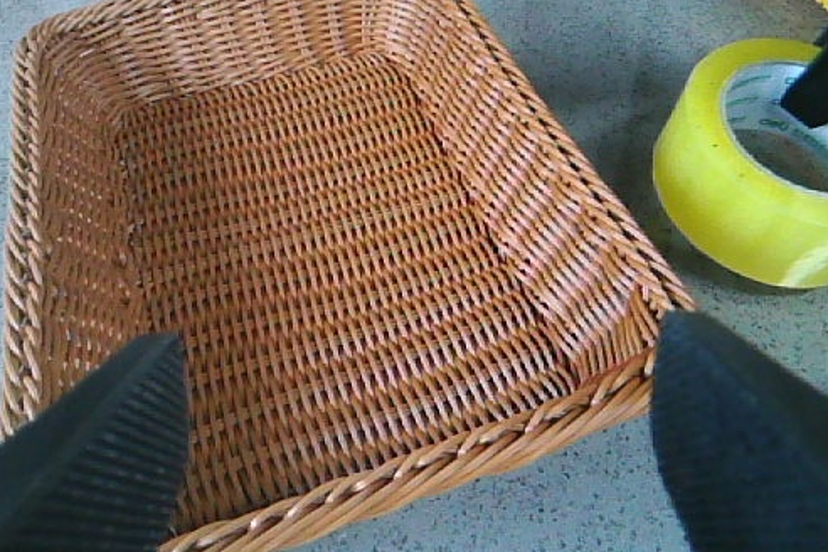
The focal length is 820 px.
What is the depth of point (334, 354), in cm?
35.5
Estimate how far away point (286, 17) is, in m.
0.500
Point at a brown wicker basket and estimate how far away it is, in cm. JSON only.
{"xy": [295, 167], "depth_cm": 44.4}
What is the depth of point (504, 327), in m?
0.360
